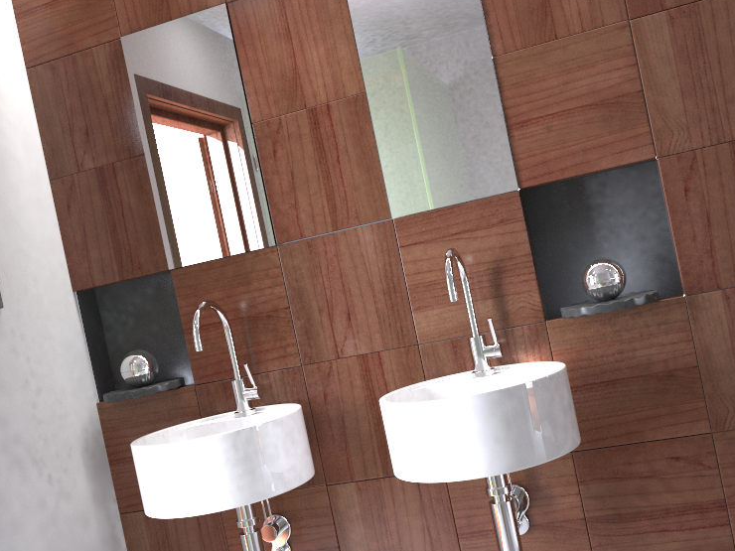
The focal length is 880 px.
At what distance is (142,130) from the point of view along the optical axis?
2.37 meters

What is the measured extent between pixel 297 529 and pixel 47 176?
1.19 metres

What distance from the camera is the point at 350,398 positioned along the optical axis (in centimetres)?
224

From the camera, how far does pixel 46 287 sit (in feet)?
7.72

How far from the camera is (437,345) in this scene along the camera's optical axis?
2.17 meters

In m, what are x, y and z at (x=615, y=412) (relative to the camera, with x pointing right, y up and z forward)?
(0.58, -0.32, 2.05)

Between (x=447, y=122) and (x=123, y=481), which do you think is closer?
(x=447, y=122)

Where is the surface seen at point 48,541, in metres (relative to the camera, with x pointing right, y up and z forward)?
(-0.79, -0.66, 2.15)

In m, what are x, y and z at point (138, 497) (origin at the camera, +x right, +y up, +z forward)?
(-0.64, -0.62, 2.43)

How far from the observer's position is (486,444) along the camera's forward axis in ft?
5.67

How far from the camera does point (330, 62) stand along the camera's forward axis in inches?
87.2

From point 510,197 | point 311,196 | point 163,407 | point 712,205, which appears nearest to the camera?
point 712,205

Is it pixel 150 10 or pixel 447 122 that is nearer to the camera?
pixel 447 122

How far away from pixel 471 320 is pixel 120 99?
1.12 m

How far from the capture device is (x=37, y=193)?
2.40 metres

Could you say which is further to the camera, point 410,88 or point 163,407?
point 163,407

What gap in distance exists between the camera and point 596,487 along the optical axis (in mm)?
2071

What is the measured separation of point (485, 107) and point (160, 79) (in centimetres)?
87

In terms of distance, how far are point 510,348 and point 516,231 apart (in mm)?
281

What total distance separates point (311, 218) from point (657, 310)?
0.87 m

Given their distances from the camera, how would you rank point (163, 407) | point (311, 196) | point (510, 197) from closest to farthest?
point (510, 197)
point (311, 196)
point (163, 407)

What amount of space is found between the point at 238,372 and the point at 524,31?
43.1 inches

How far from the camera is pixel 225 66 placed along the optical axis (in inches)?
90.2
